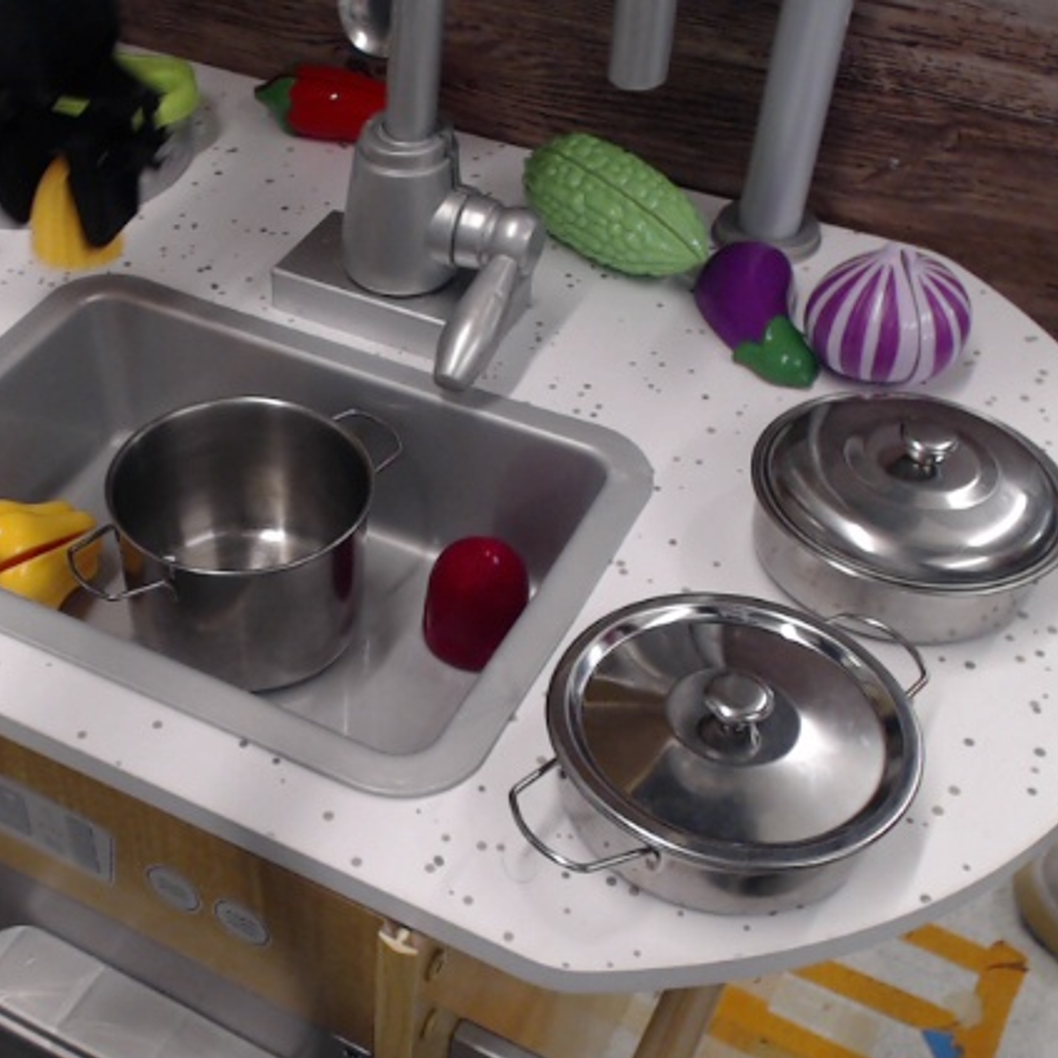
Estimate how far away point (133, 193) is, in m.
0.57
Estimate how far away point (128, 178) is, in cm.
56.2
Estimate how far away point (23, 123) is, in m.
0.55
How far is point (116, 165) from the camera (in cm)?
53.8
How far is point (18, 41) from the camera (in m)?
0.51
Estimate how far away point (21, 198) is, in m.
0.58
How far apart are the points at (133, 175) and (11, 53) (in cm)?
6.5
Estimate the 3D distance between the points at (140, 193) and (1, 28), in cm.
8.1
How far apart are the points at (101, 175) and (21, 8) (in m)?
0.06
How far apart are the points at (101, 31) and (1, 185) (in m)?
0.07
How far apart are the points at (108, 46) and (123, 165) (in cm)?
4.1
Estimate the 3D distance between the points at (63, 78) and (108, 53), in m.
0.02
